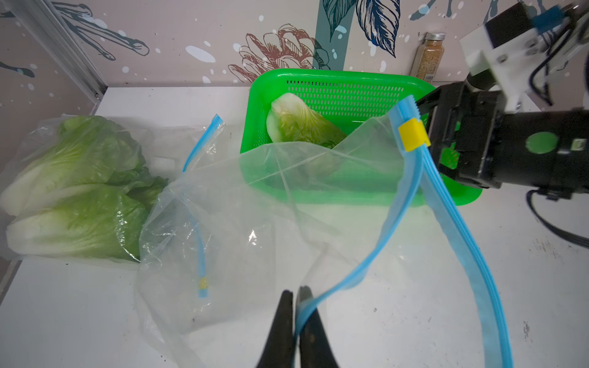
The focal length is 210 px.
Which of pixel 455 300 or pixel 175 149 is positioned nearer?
pixel 455 300

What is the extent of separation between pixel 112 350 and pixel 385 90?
0.603 meters

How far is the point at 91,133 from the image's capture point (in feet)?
1.019

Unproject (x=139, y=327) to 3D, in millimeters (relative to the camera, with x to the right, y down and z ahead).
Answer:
(-206, 187, 278)

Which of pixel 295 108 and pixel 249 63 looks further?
pixel 249 63

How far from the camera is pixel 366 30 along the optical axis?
1.661 ft

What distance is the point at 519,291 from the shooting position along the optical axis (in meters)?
0.334

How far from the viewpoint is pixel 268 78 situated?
0.404m

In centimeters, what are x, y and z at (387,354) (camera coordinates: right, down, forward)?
(13.0, 22.5, 28.4)

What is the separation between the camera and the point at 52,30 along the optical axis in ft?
1.349

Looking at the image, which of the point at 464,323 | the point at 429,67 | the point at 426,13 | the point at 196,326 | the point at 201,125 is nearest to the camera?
the point at 196,326

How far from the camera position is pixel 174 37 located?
1.536 ft

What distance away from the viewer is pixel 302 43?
51.2 centimetres

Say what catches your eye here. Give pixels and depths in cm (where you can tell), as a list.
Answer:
- clear zipper bag (287, 223)
- green basket (344, 80): 42.4 cm

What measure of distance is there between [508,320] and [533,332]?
3.5 cm

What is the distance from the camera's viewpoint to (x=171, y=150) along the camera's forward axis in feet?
1.380

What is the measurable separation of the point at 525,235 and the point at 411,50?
47.0 centimetres

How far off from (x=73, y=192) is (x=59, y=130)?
0.406 ft
